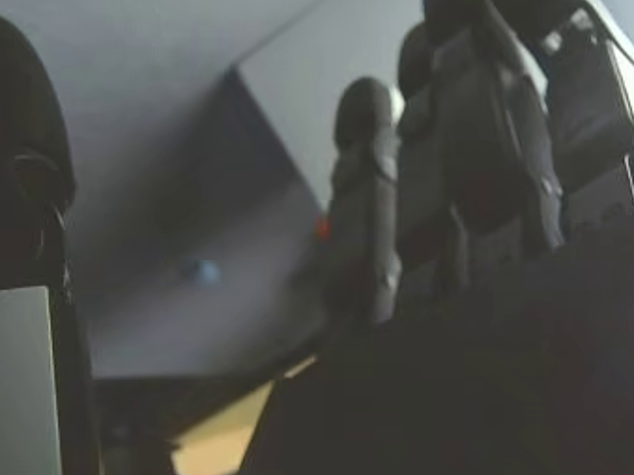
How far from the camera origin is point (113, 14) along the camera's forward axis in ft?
0.963

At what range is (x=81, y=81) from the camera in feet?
1.048

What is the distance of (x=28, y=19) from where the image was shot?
276mm

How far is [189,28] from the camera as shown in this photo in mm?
323

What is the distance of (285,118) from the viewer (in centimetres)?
34.0

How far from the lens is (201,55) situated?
1.123 ft

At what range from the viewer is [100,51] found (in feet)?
1.015

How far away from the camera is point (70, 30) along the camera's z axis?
0.291 metres
